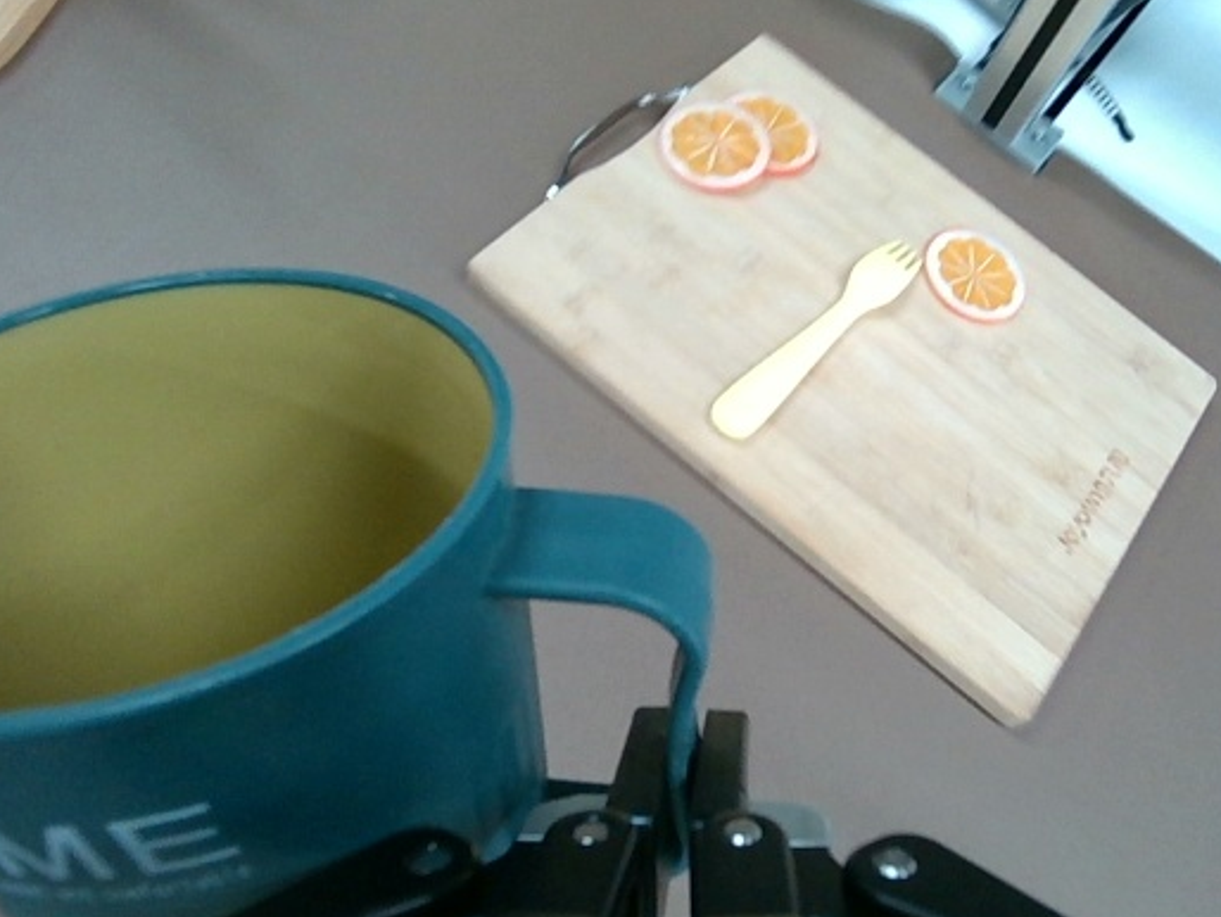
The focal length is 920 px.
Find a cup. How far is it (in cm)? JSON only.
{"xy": [267, 554], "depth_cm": 15.6}
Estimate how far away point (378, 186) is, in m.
0.46
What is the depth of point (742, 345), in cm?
44.6
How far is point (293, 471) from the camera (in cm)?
14.8
